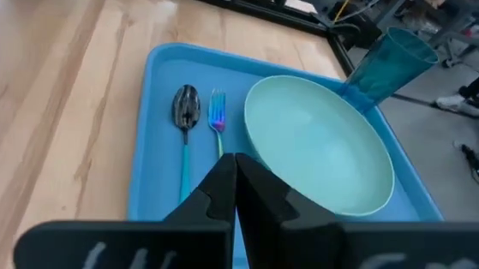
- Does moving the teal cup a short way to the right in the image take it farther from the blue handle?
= yes
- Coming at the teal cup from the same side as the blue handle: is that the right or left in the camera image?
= left
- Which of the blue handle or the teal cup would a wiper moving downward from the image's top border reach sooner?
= the teal cup
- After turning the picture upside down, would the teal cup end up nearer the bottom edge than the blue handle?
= yes
